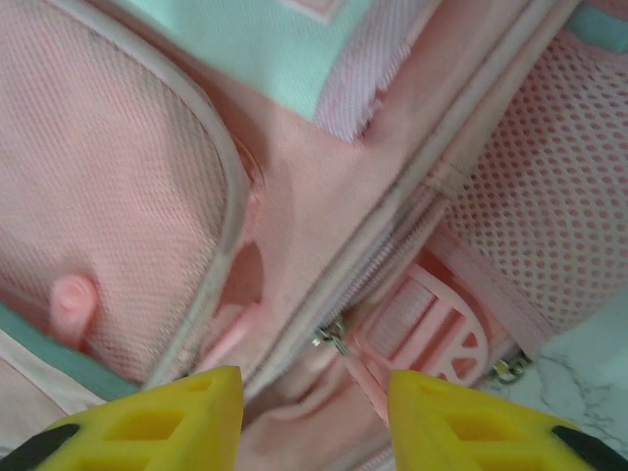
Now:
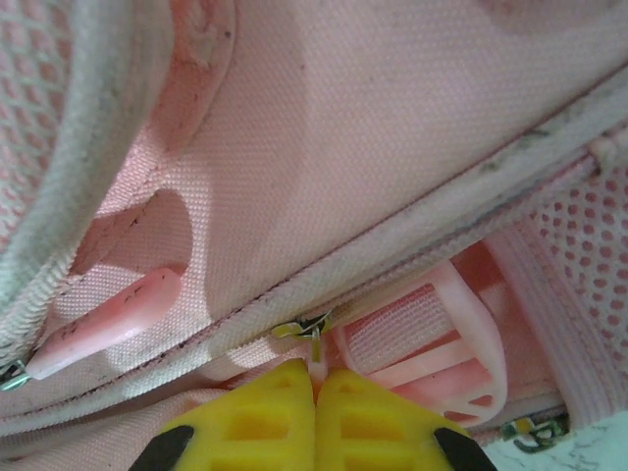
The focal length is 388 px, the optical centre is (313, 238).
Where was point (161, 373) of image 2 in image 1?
[256, 383]
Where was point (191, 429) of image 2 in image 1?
on the gripper
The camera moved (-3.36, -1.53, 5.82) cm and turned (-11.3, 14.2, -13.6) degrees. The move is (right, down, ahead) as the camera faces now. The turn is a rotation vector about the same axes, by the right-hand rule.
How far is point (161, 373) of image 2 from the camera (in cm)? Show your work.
In image 1: (256, 383)
Lens distortion: small
Without the rotation = (256, 383) rotated by (11.3, -14.2, 13.6) degrees = (133, 280)
Disparity in y = 280 - 373 = -93 px
Pixels from centre = 280 - 238 = 42 px
Depth = (focal length × move down - pixels from centre × move ahead) / disparity = (388 × (-1.53) - 42 × 5.82) / (-93) = (-593.64 - 244.44) / (-93) = -838.08 / (-93) = 9.0 cm
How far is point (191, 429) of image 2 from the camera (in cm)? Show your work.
In image 1: it moves with the camera, so can't triangulate
Estimated depth ≈ 6.3 cm
